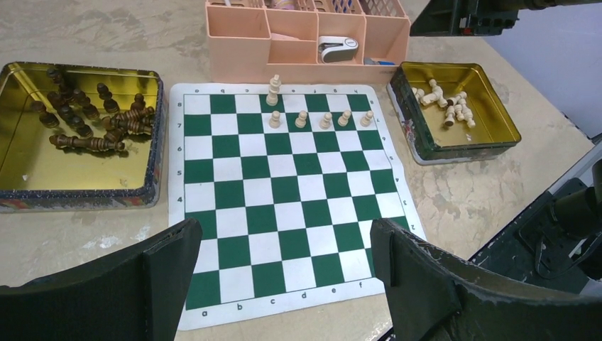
Estimate the stapler's real width, not how big it looks in the image.
[A] 6.3 cm [B] 2.8 cm [C] 1.9 cm [D] 4.2 cm
D

How far away from the viewer does the board sit?
[A] 41.3 cm [B] 64.1 cm [C] 99.4 cm
A

If you stretched a string from the pink organizer located at (253,51) straight to the board located at (285,188), how long would it be?
[A] 11.3 cm [B] 6.5 cm [C] 19.8 cm
C

Hey, which is nearer the camera, the stapler or the gold tin located at (53,177)?
[A] the gold tin [B] the stapler
A

Figure out the length of the stapler.
[A] 11.9 cm [B] 3.4 cm [C] 6.4 cm
C

Give your best guess for how wide the board is.
[A] 109.7 cm [B] 18.1 cm [C] 33.0 cm [D] 60.2 cm
C

